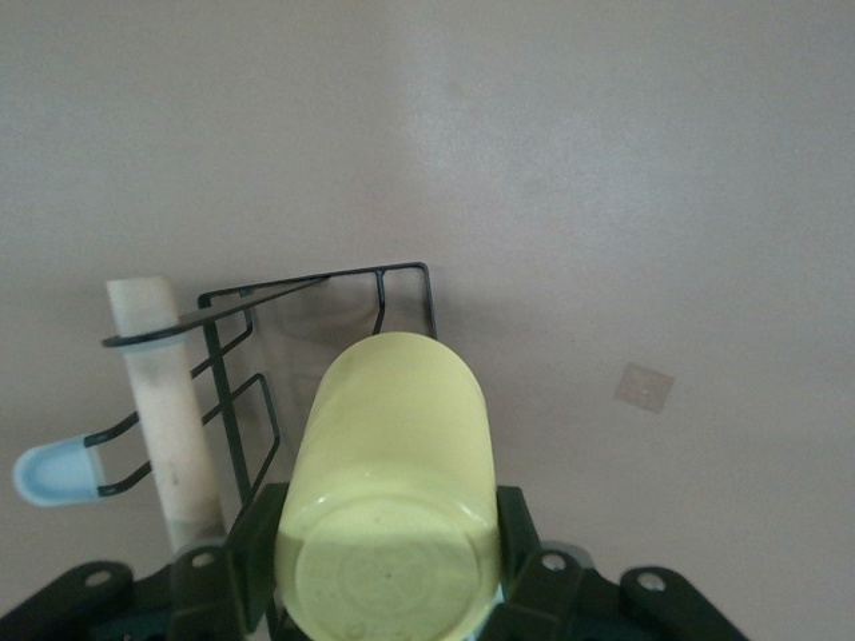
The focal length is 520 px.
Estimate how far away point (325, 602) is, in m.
0.128
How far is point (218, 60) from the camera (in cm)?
27.7
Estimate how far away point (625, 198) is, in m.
0.282
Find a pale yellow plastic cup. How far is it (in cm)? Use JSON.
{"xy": [388, 544], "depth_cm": 12.6}
